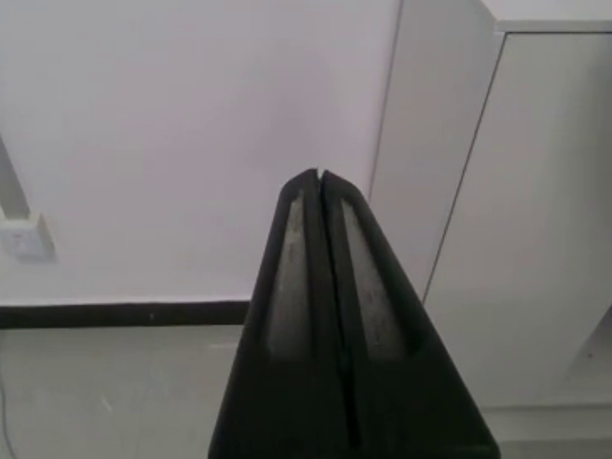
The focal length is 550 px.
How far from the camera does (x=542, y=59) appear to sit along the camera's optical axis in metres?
0.33

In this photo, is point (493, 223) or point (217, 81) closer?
point (493, 223)

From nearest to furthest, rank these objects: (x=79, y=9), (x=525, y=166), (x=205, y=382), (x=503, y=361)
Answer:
(x=525, y=166) < (x=79, y=9) < (x=503, y=361) < (x=205, y=382)

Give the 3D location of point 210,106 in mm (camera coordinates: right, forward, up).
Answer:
(-101, 569, 130)

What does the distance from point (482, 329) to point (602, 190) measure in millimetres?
183

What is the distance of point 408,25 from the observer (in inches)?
19.31

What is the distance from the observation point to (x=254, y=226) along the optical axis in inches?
27.50

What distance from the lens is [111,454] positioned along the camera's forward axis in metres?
0.70

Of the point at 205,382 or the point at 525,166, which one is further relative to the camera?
the point at 205,382

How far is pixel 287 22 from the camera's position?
517 millimetres

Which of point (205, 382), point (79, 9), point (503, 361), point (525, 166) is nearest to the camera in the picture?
point (525, 166)

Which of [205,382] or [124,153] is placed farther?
[205,382]

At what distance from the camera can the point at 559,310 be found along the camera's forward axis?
532 millimetres

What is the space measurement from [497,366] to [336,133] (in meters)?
0.30

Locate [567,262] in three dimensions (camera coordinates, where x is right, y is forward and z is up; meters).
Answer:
(0.221, 0.479, -0.027)

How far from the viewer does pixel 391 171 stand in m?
0.58

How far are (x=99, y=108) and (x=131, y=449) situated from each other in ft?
1.43

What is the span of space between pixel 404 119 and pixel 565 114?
0.18 m

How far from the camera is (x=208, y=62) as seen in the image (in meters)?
0.54

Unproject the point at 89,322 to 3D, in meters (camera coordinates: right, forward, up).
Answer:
(-0.315, 0.785, -0.135)

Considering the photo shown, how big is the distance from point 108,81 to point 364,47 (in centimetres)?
25.8

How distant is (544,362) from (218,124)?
17.06 inches

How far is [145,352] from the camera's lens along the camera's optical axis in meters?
0.78
